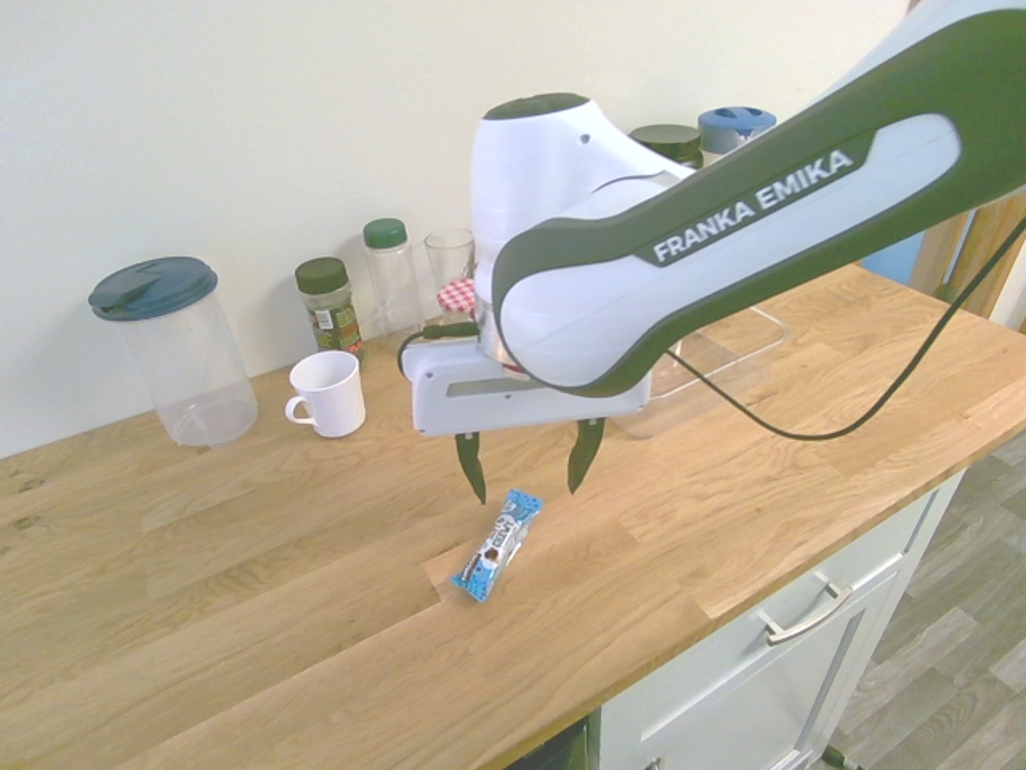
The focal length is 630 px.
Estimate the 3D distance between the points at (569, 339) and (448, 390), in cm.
20.8
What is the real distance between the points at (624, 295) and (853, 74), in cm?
12.1
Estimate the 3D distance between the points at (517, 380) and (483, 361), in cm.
3.5
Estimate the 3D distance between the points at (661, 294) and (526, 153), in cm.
14.5
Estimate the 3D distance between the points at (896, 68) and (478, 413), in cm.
36.2
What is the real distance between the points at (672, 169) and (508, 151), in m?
0.10
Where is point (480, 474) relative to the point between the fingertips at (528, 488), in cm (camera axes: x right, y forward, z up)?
-4.4, -3.6, 1.9
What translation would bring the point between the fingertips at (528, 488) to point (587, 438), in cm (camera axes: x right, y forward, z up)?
5.2, -4.3, 5.1
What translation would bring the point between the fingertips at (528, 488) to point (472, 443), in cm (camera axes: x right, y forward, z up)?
-5.0, -5.9, 4.8
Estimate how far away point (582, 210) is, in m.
0.33
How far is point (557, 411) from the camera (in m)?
0.52
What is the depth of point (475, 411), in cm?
51.2
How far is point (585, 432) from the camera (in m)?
0.55
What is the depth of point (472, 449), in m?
0.55
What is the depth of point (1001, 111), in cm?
20.7
